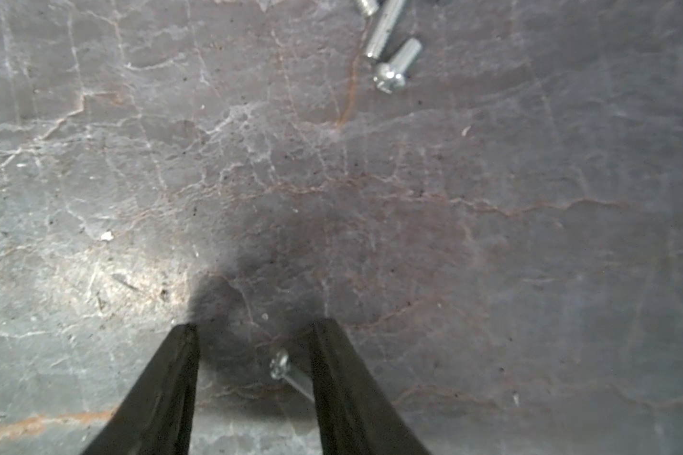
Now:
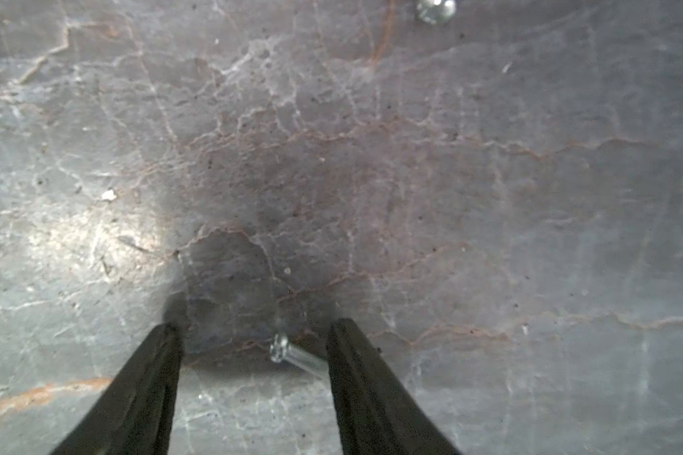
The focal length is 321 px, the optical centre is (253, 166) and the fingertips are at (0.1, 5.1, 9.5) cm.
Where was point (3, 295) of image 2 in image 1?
[10, 323]
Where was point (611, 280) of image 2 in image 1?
[606, 349]
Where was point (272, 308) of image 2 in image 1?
[251, 353]
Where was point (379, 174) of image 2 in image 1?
[350, 226]
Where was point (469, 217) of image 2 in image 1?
[442, 273]
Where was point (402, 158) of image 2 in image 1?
[371, 212]
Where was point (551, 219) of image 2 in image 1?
[529, 279]
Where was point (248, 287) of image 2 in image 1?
[227, 331]
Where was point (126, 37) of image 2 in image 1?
[129, 103]
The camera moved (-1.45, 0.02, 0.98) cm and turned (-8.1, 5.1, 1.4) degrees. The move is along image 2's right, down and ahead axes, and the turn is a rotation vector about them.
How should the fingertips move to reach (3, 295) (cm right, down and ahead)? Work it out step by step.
Same point in image 1: (10, 323)
Lens distortion: small
Without the rotation = (10, 323) rotated by (8.1, -5.1, -1.4) degrees = (-18, 285)
Disparity in x = -18 - 3 = -21 px
Pixels from centre = -18 - 253 = -271 px
Depth = (focal length · move right - pixels from centre · move ahead) / disparity = (321 · (-1.45) - (-271) · 0.98) / (-21) = (-465.45 - (-265.58)) / (-21) = -199.87 / (-21) = 9.5 cm
Right of the camera ≈ -7.4 cm
Down from the camera ≈ 3.6 cm
From the fingertips = (right, down, depth) - fingertips = (-7.4, 3.6, 9.5) - (0.1, 5.1, 9.5) = (-7.5, -1.5, 0.0) cm
Is that point where the fingertips would close? no
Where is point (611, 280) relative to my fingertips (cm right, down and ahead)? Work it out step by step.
Same point in image 1: (606, 349)
Lens distortion: small
Without the rotation = (606, 349) rotated by (8.1, -5.1, -1.4) degrees = (533, 274)
Disparity in x = 533 - 611 = -78 px
Pixels from centre = 533 - 253 = 280 px
Depth = (focal length · move right - pixels from centre · move ahead) / disparity = (321 · (-1.45) - 280 · 0.98) / (-78) = (-465.45 - 274.4) / (-78) = -739.85 / (-78) = 9.5 cm
Right of the camera ≈ 10.6 cm
Down from the camera ≈ 3.2 cm
From the fingertips = (right, down, depth) - fingertips = (10.6, 3.2, 9.5) - (0.1, 5.1, 9.5) = (10.5, -1.9, 0.0) cm
Is that point where the fingertips would close? no
